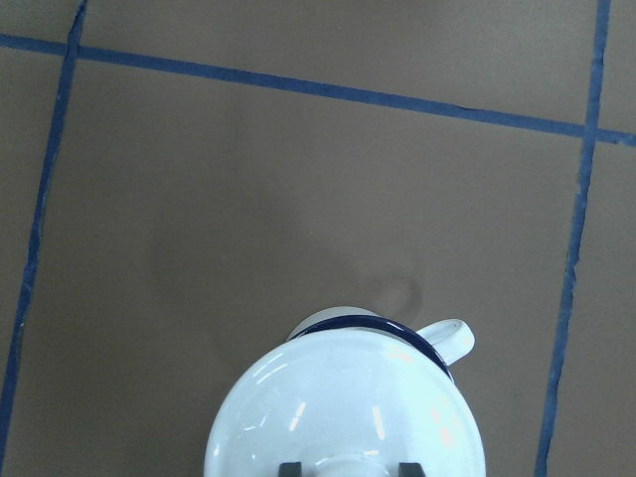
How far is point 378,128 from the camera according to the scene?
0.333 meters

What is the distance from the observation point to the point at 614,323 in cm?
33.4

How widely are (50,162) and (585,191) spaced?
0.395 m

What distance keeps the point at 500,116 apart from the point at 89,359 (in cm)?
34.7

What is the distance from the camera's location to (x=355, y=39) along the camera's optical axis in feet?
1.094

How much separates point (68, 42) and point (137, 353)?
233 millimetres

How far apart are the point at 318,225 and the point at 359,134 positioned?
0.235 ft

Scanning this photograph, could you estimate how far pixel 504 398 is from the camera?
0.334 m

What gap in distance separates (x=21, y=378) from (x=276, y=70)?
290 millimetres

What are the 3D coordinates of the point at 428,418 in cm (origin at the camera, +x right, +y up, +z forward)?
(3.8, -6.2, 16.0)

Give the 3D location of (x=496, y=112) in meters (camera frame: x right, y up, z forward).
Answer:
(0.130, 0.093, 0.337)

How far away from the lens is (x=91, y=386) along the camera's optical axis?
33.3 centimetres

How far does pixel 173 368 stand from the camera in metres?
0.333

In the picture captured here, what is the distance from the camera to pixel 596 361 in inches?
13.15

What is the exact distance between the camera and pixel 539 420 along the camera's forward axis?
0.335 meters

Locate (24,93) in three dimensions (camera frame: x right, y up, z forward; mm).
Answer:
(-217, 109, 340)

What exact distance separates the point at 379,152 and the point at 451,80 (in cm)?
7.4

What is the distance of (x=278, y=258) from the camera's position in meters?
0.332
